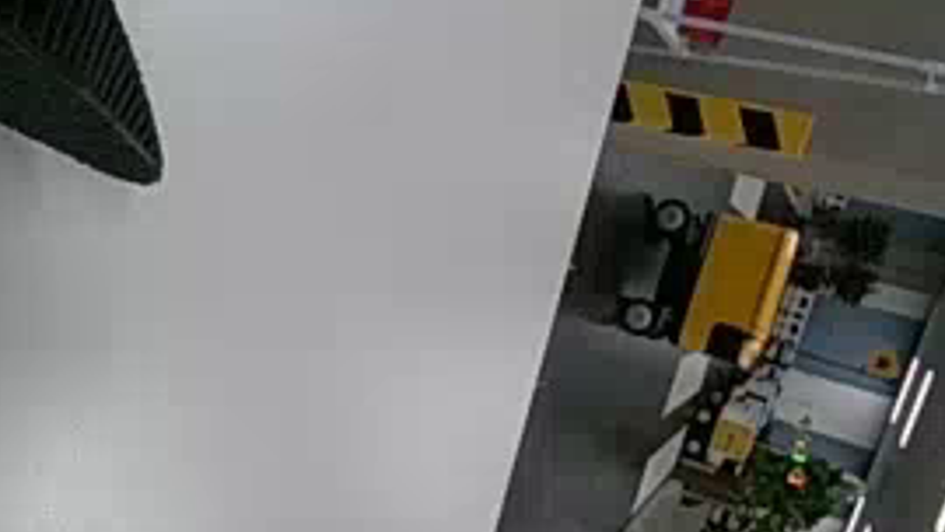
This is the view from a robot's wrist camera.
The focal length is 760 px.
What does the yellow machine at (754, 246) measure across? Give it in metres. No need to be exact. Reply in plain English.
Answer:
Somewhere near 0.4m.
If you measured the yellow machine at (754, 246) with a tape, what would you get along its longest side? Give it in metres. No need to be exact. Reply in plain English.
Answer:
Roughly 0.7m.
